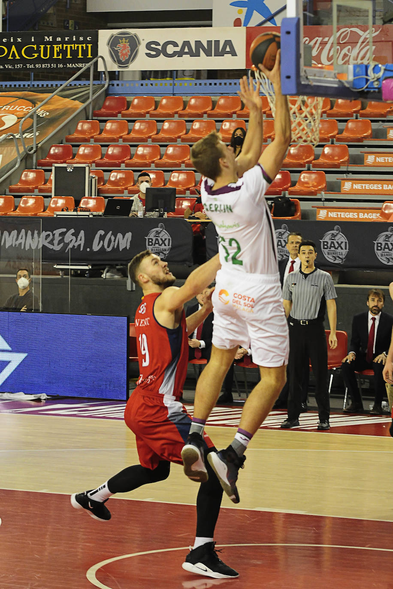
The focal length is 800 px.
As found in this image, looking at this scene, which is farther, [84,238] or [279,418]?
[84,238]

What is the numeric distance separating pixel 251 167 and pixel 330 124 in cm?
1130

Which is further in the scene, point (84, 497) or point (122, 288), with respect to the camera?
point (122, 288)

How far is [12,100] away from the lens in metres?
19.6

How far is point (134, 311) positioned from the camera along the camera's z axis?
1174 cm

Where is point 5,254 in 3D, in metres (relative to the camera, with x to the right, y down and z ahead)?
(-2.63, -0.55, 11.09)

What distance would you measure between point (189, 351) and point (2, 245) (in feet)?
9.86

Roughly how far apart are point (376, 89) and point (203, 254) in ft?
22.7

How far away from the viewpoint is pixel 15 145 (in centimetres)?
1681

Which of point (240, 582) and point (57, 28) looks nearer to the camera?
point (240, 582)

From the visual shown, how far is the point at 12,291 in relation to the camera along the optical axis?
11.1 metres

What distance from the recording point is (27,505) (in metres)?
6.04

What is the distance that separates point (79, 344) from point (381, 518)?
5.55 metres

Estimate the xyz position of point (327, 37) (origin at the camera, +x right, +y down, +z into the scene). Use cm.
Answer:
(82, -160, 502)

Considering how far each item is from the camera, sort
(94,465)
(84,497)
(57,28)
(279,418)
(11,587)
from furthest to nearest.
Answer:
(57,28)
(279,418)
(94,465)
(84,497)
(11,587)

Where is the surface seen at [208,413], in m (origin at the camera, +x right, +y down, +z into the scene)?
(0.07, 0.69, 4.70)

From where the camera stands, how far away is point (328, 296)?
9.23m

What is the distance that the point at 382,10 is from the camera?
5199 millimetres

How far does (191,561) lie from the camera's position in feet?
15.2

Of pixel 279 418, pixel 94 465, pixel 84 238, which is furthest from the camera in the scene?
pixel 84 238

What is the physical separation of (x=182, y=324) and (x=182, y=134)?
1211 centimetres

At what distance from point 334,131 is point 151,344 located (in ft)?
37.4

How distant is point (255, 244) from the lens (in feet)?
14.8
